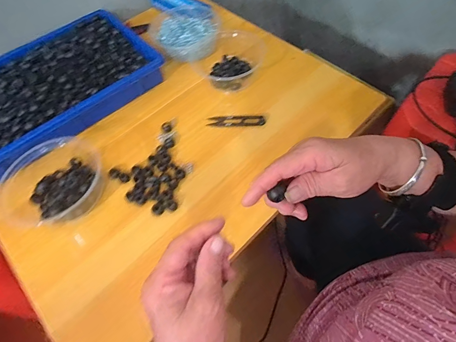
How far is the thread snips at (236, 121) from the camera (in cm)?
55.8
